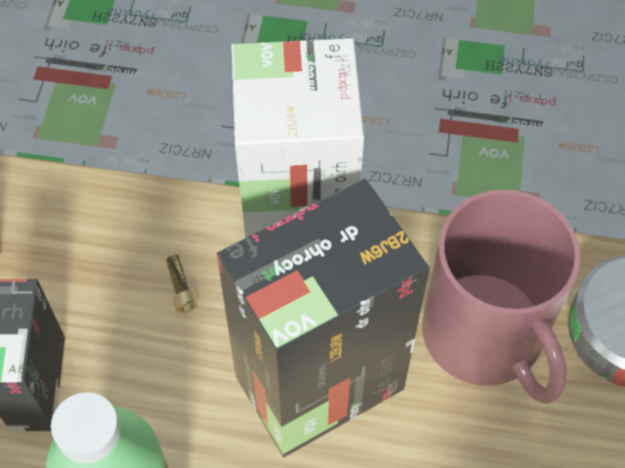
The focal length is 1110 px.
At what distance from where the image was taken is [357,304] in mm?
555

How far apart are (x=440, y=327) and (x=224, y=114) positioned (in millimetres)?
1080

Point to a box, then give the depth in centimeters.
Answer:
[28, 357], 63.8 centimeters

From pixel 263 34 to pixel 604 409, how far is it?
119.4cm

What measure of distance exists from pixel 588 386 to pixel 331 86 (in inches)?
10.93

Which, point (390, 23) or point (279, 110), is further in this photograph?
point (390, 23)

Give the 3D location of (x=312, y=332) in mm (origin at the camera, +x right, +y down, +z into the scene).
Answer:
(0, 49, 551)

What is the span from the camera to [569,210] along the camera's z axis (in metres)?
1.633

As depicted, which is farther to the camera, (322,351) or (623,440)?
(623,440)

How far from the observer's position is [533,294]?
736 mm

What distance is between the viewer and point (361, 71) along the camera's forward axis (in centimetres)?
175.6

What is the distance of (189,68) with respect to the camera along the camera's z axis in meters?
1.758

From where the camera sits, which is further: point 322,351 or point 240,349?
point 240,349

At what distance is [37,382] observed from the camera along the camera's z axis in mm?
659

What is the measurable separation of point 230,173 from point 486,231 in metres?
0.994

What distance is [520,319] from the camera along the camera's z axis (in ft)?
2.067

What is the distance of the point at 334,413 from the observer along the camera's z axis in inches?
26.72

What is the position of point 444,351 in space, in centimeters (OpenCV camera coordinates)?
(8.4, 7.5, 70.4)

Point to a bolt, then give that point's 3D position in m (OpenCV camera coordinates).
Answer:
(181, 286), at (-0.088, 0.035, 0.742)
